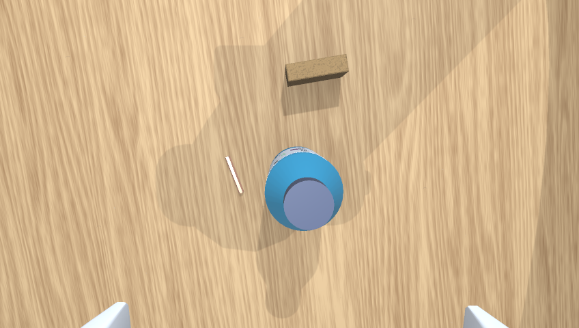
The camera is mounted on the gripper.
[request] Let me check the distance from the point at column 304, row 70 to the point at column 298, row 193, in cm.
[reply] 12.6
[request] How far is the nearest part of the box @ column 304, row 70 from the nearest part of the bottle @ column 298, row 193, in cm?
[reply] 5.7
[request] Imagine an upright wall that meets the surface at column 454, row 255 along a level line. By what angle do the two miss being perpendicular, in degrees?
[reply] 0
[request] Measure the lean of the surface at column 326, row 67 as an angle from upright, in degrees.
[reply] 90
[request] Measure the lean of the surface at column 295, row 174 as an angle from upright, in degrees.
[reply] 30
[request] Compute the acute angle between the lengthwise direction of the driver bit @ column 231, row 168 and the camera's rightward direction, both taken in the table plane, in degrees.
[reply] 69
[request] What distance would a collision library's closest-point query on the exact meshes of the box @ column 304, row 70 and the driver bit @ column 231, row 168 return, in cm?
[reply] 8.6
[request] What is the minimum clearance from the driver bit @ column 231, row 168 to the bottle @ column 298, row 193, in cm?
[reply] 2.6
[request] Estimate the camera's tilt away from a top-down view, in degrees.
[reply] 6
